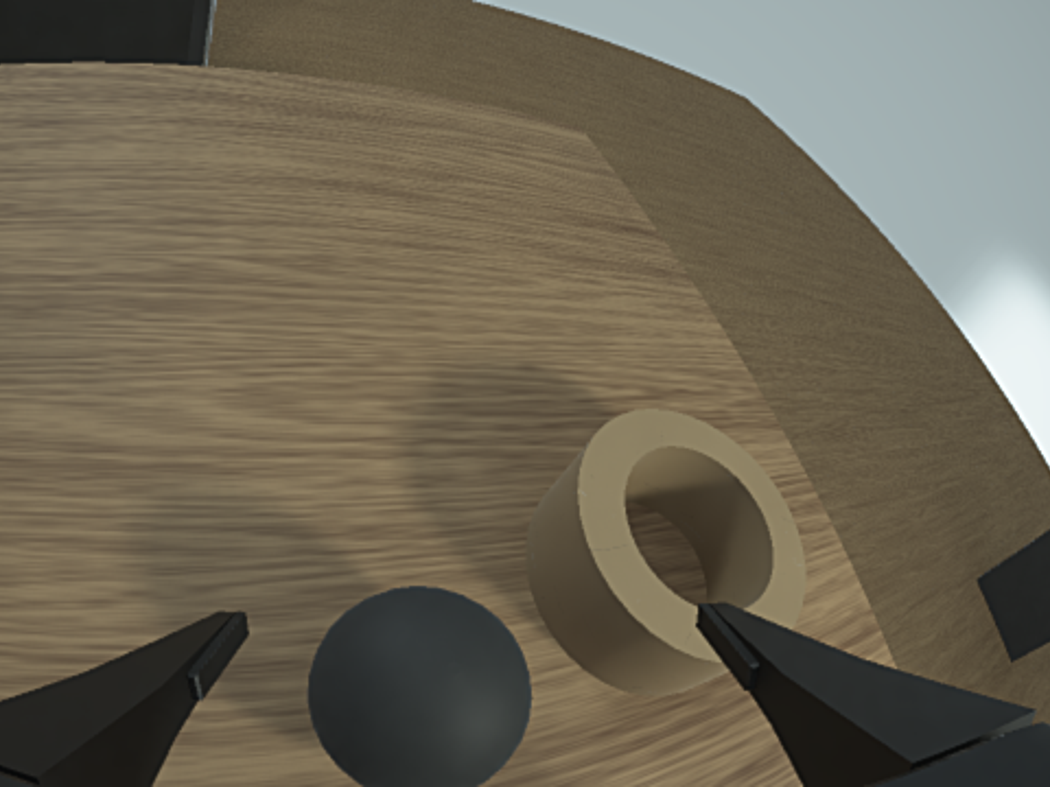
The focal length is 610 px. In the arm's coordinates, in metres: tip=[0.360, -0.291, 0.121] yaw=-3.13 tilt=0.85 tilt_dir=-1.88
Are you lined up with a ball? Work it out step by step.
Ball: pixel (418, 691)
Going straight down, the gripper lands at: (427, 668)
Gap right in the picture ≈ -0.001 m
Gap up in the picture ≈ -0.006 m
Picture right, in the arm's axes = (cos(yaw), sin(yaw)) = (cos(-3.13), sin(-3.13)) = (-1.000, -0.012)
Picture up, in the arm's axes = (-sin(yaw), cos(yaw)) = (0.012, -1.000)
Move = gap right * picture right + gap up * picture up = -0.001 * (-1.000, -0.012) + (-0.006) * (0.012, -1.000) = (0.001, 0.006) m
Target = tip + move = (0.360, -0.291) + (0.001, 0.006) = (0.361, -0.285) m
Length of the move = sqrt(0.001^2 + 0.006^2) = 0.006 m
Lined up (within 0.02 m)? 0.006 < 0.02, so yes
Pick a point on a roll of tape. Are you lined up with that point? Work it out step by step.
Roll of tape: pixel (609, 573)
Going straight down, the gripper lands at: (427, 668)
Gap right in the picture ≈ 0.068 m
Gap up in the picture ≈ 0.041 m
Picture right, in the arm's axes = (cos(yaw), sin(yaw)) = (cos(-3.13), sin(-3.13)) = (-1.000, -0.012)
Picture up, in the arm's axes = (-sin(yaw), cos(yaw)) = (0.012, -1.000)
Move = gap right * picture right + gap up * picture up = 0.068 * (-1.000, -0.012) + 0.041 * (0.012, -1.000) = (-0.068, -0.042) m
Target = tip + move = (0.360, -0.291) + (-0.068, -0.042) = (0.292, -0.333) m
Length of the move = sqrt((-0.068)^2 + (-0.042)^2) = 0.080 m
Lined up (within 0.02 m)? 0.080 >= 0.02, so no
